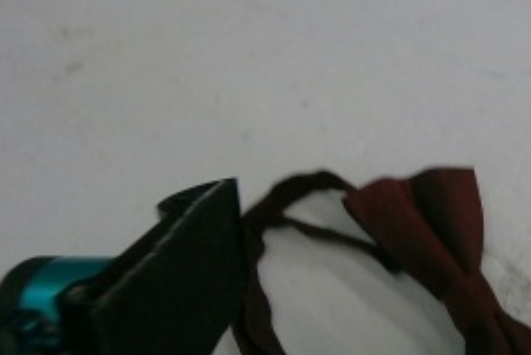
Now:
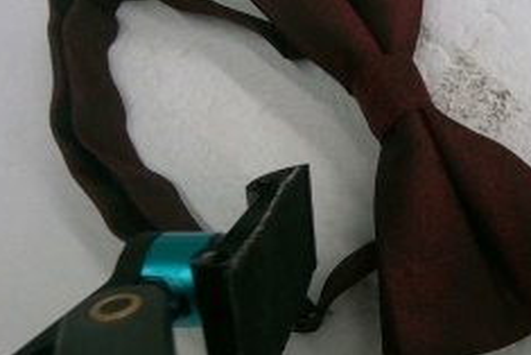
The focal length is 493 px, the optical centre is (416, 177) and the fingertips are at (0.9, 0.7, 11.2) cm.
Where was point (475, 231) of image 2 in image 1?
out of view
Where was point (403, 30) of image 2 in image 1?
[475, 254]
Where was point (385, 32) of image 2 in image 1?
[464, 257]
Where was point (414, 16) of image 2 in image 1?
[480, 243]
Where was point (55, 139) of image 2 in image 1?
[233, 335]
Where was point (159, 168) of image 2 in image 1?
out of view
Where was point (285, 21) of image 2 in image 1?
[392, 248]
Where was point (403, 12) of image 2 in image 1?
[473, 241]
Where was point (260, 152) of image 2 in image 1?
[370, 343]
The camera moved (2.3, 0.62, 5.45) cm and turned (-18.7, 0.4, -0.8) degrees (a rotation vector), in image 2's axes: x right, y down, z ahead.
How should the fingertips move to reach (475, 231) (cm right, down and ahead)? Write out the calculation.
In image 1: out of view, so can't triangulate
Depth ≈ 9.4 cm
Right of the camera = (x - centre x) · depth / focal length = (475 - 416) · 9.4 / 493 = 1.1 cm
Down from the camera = (y - centre y) · depth / focal length = (231 - 177) · 9.4 / 493 = 1.0 cm
Offset = (right, down, depth) - fingertips = (1.1, 1.0, 9.4) - (0.9, 0.7, 11.2) = (0.2, 0.3, -1.8) cm
Would the fingertips close on that exact spot? yes
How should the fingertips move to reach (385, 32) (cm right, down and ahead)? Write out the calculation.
In image 1: (464, 257)
Lens distortion: small
With the camera's turn undone = (464, 257) rotated by (18.7, -0.4, 0.8) degrees = (461, 95)
Parallax in x = 461 - 385 = 76 px
Pixels from centre = 461 - 416 = 45 px
Depth = (focal length · move right - pixels from centre · move ahead) / parallax = (493 · 2.3 - 45 · 5.45) / 76 = (1133.9 - 245.25) / 76 = 888.65 / 76 = 11.7 cm
Right of the camera = (x - centre x) · depth / focal length = (385 - 416) · 11.7 / 493 = -0.7 cm
Down from the camera = (y - centre y) · depth / focal length = (32 - 177) · 11.7 / 493 = -3.4 cm
Offset = (right, down, depth) - fingertips = (-0.7, -3.4, 11.7) - (0.9, 0.7, 11.2) = (-1.6, -4.1, 0.5) cm
Would the fingertips close on that exact spot? no
